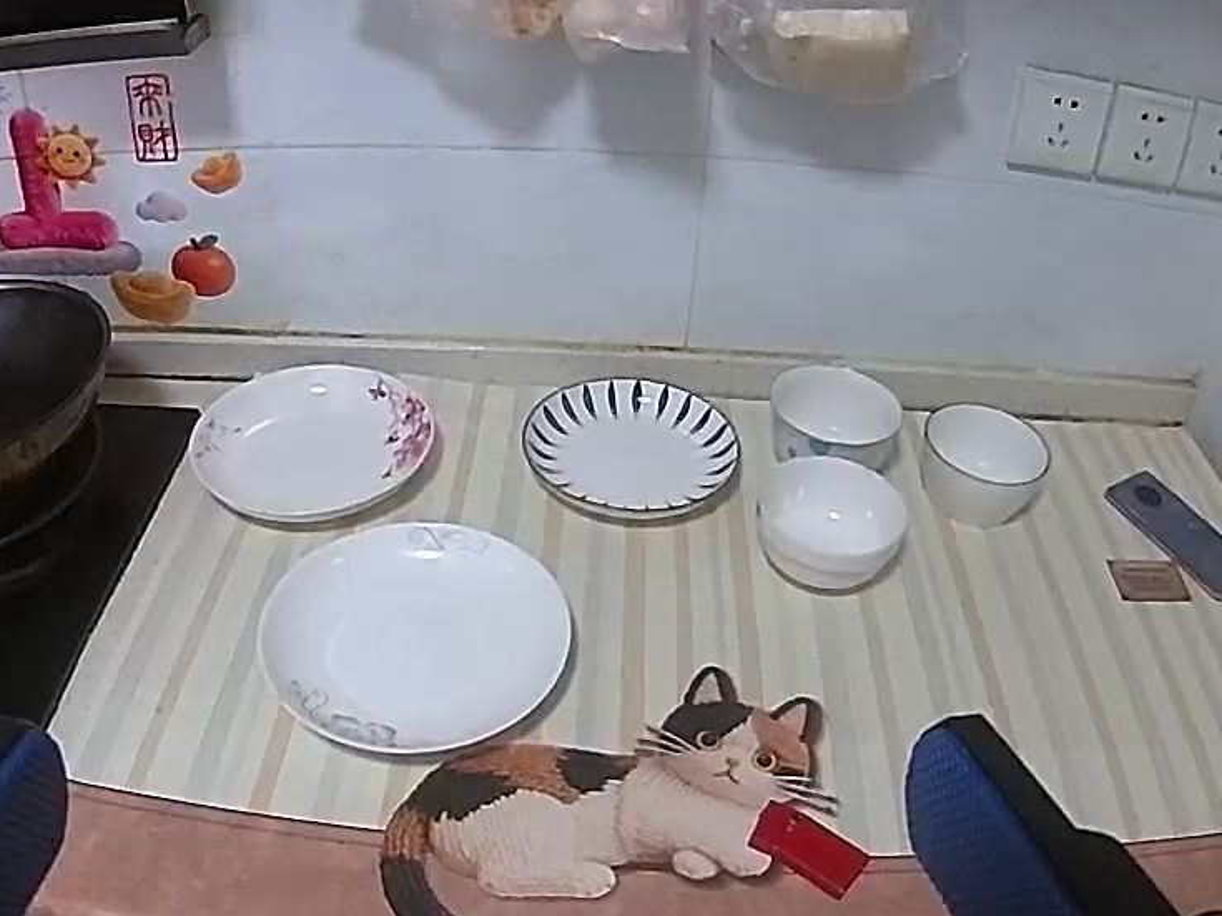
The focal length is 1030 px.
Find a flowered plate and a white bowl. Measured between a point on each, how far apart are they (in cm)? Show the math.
Flowered plate: at (296, 446), depth ≈ 89.4 cm
White bowl: at (980, 461), depth ≈ 82.4 cm
Difference in the image plane ≈ 59.8 cm
Depth difference = 89.4 - 82.4 = 7.0 cm
Total distance = √(difference in the image plane² + depth difference²) = √(59.8² + 7.0²) = 60.2 cm
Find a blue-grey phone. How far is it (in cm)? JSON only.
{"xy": [1202, 552], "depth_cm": 74.4}
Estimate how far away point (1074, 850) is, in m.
0.084
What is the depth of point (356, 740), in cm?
63.2
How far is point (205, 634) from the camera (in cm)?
71.6
